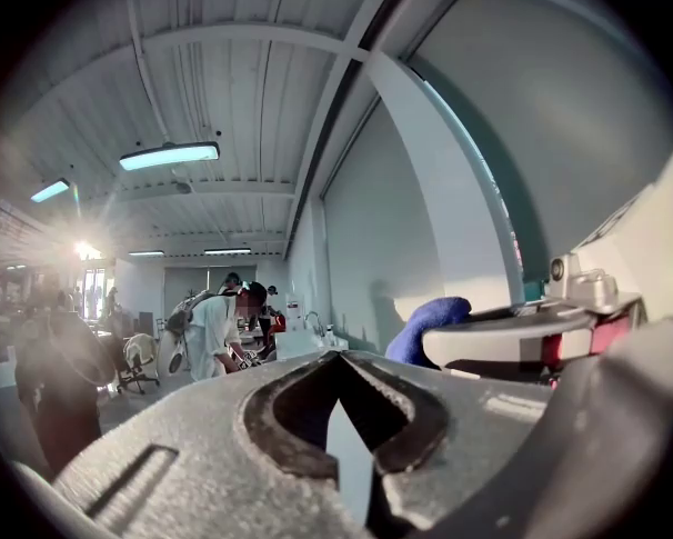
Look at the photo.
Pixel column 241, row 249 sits 3.41 m from the camera.
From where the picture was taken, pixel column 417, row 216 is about 0.79 m away.
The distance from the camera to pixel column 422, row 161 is 0.51 m.
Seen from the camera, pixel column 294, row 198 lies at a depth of 2.34 m.
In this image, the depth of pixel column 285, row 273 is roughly 3.81 m.
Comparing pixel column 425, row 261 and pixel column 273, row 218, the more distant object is pixel column 273, row 218.
